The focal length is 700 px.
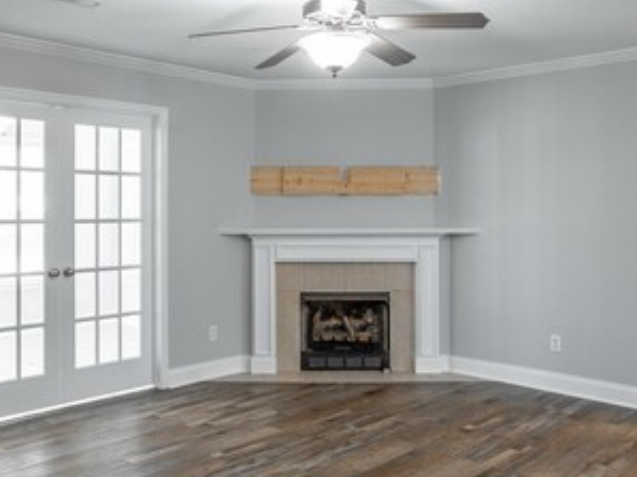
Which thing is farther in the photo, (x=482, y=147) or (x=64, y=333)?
(x=482, y=147)

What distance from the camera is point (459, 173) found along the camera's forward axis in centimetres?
577

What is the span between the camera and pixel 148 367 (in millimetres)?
5151

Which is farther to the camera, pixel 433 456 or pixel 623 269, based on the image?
pixel 623 269

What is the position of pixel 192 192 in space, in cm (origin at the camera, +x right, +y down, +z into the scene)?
(-98, -36, 531)

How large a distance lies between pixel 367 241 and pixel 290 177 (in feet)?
2.64

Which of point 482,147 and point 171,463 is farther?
point 482,147

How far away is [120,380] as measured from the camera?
496cm

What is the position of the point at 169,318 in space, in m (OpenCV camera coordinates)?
(-1.12, 0.59, 5.18)

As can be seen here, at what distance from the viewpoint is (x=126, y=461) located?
12.1 ft

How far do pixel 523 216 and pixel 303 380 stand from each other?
2.09 metres

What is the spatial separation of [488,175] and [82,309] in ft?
10.7

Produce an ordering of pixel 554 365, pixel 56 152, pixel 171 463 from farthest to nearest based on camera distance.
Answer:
1. pixel 554 365
2. pixel 56 152
3. pixel 171 463

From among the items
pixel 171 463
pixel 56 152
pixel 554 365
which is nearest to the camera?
pixel 171 463

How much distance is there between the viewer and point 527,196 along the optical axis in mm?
5461

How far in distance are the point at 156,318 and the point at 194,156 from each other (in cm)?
126

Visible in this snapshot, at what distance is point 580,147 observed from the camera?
5186 millimetres

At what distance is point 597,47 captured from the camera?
477 cm

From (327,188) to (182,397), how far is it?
79.0 inches

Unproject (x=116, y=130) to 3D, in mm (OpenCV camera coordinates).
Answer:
(-1451, -770, 4844)

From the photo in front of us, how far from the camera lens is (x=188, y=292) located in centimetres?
532

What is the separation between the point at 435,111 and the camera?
585 centimetres

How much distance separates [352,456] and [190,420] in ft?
3.67
